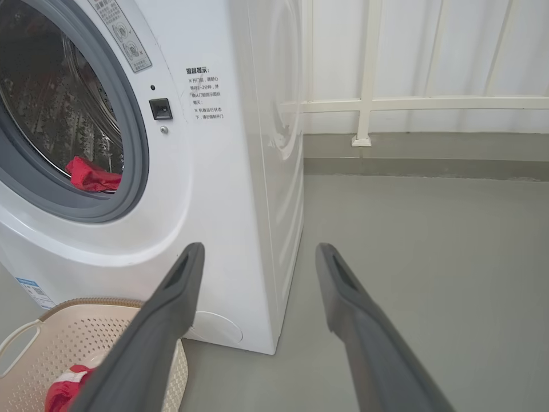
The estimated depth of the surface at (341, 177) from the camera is 102.8 cm.
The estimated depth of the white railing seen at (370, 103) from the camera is 95.7 cm.
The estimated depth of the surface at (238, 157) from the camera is 27.2 cm.
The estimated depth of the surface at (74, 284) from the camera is 48.6 cm.
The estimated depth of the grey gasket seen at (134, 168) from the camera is 32.5 cm.
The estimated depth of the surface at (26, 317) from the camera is 59.3 cm.
